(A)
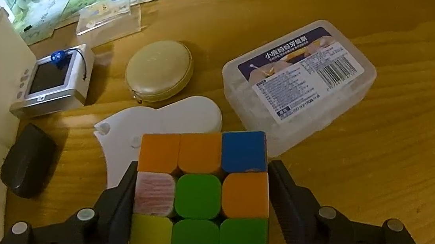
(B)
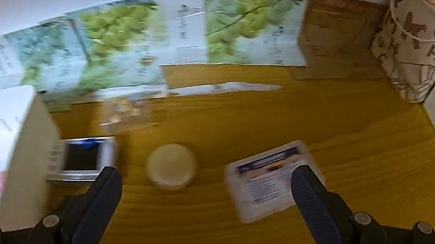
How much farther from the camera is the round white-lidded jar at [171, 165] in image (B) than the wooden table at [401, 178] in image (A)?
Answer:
131mm
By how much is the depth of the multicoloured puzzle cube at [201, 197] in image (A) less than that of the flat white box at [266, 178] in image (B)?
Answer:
128mm
